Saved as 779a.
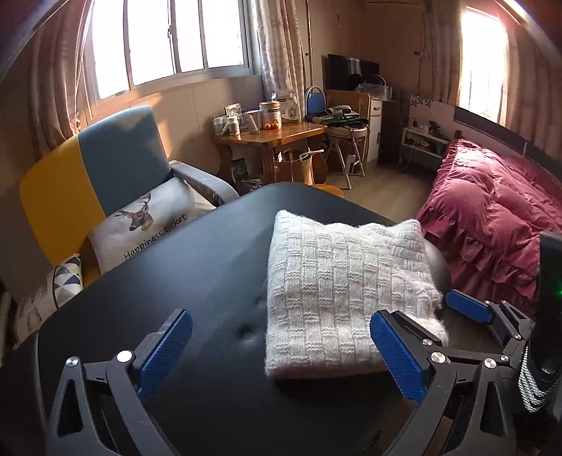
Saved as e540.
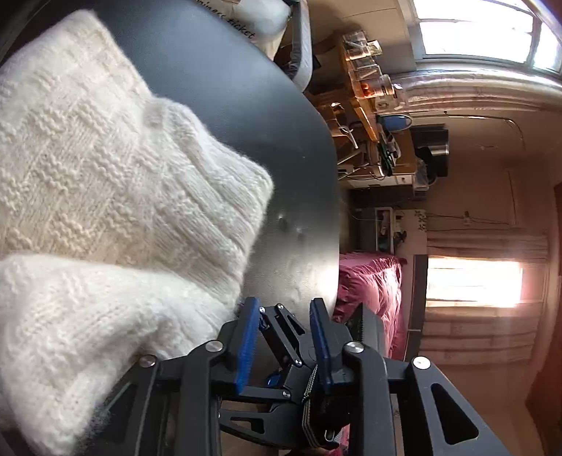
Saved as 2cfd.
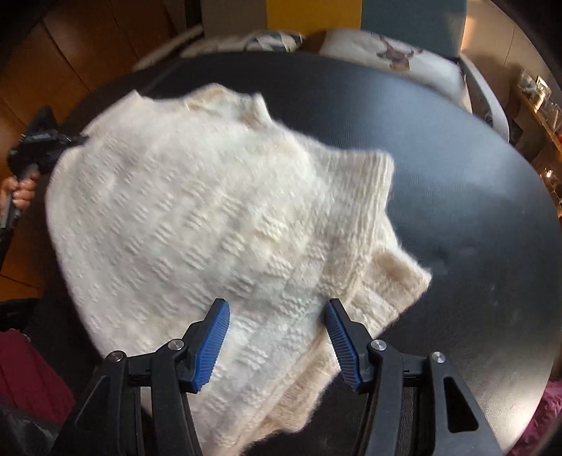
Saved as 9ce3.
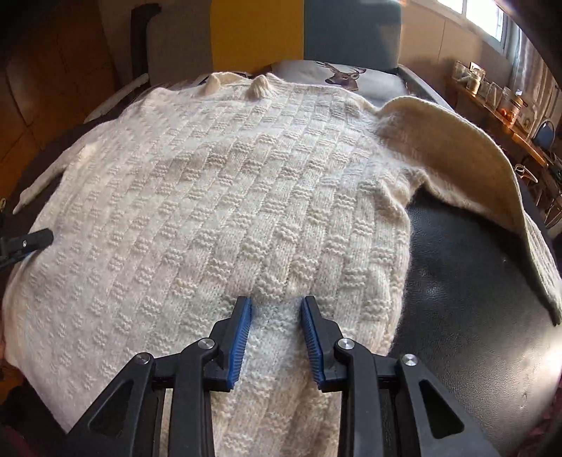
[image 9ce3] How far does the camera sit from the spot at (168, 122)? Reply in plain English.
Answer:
Estimated at 23.8 centimetres.
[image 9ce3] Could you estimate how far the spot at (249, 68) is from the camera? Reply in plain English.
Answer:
The depth is 67.5 centimetres.
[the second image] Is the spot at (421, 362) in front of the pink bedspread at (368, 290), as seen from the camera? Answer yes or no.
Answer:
Yes.
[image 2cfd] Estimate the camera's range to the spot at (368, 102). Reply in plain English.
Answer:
Roughly 22.0 centimetres from the viewpoint.
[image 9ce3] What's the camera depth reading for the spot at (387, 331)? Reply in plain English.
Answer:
It's about 10.1 centimetres away.
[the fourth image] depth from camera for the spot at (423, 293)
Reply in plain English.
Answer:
11.6 centimetres.
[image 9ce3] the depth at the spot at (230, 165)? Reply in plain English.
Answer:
Close to 17.6 centimetres.
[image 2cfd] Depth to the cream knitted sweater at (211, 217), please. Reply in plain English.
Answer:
14.6 centimetres or so.
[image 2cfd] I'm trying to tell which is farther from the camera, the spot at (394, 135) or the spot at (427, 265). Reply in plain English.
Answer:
The more distant is the spot at (394, 135).
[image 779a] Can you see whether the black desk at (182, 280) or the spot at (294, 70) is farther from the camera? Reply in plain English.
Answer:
The spot at (294, 70) is farther.
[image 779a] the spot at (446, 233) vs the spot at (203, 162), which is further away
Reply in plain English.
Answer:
the spot at (203, 162)
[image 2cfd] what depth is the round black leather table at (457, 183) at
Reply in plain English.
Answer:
The round black leather table at (457, 183) sits about 17.0 centimetres away.
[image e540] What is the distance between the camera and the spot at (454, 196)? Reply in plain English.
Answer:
Roughly 209.2 centimetres from the viewpoint.
